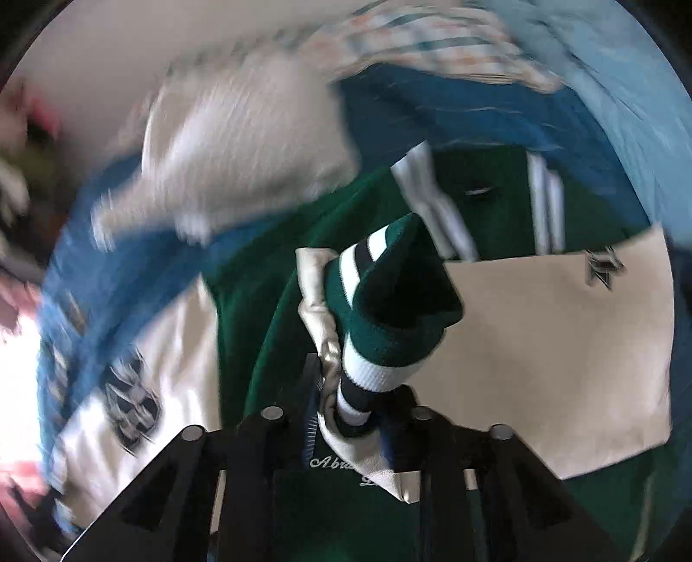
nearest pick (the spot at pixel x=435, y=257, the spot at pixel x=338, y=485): the spot at pixel x=435, y=257
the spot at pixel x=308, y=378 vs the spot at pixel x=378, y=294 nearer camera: the spot at pixel x=378, y=294
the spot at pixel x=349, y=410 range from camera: 0.08 meters
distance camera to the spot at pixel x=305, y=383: 0.09 meters
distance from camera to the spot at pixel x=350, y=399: 0.07 meters
